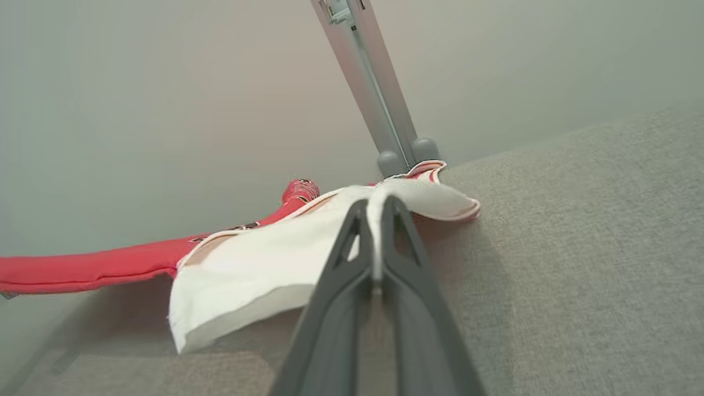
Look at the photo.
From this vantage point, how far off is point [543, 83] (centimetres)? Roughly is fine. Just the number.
52

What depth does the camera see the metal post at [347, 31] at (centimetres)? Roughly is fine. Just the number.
49

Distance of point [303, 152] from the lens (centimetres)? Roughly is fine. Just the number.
61

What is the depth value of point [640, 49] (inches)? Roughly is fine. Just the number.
19

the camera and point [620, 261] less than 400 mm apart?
yep

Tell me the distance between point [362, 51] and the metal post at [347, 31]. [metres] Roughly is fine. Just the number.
0.03

